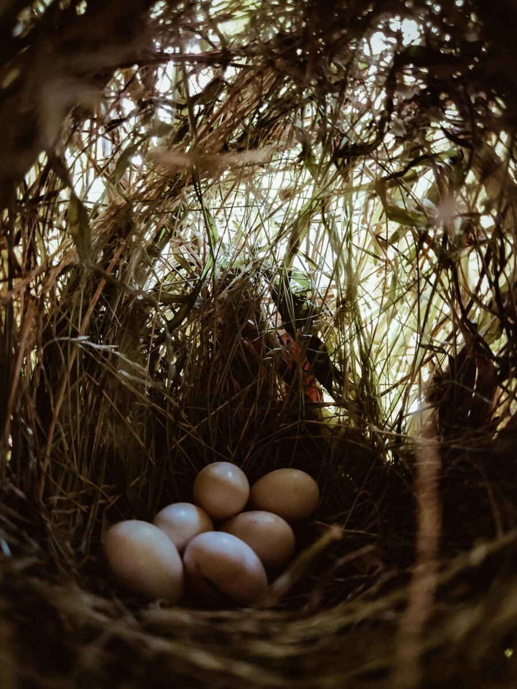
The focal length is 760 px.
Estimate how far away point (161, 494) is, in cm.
52.3
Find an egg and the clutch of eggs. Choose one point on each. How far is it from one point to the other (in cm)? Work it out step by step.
Egg: pixel (224, 569), depth ≈ 43.3 cm
Clutch of eggs: pixel (209, 548), depth ≈ 43.9 cm
Gap across the image ≈ 1.3 cm
Depth gap = 43.9 - 43.3 = 0.6 cm
Straight-line distance = √(gap across the image² + depth gap²) = √(1.3² + 0.6²) = 1.4 cm
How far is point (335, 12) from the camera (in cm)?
44.7
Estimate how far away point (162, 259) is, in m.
0.56
